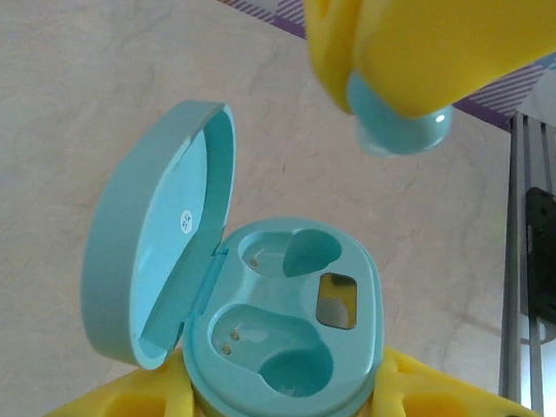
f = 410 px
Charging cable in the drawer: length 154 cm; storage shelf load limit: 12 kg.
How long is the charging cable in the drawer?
The charging cable is 154 cm long.
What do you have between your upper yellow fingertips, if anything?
I'm holding a shiny light-blue earbud.
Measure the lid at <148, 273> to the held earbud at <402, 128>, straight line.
Looks like 55 mm.
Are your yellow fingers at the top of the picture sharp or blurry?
Somewhat blurry
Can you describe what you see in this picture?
Yellow gripper fingers hold a light-blue earbud near an open, matching charging case, above a pale marbled surface.
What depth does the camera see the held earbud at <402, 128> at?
I'd say 70 mm.
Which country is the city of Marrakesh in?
Morocco
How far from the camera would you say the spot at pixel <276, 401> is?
66 mm or so.
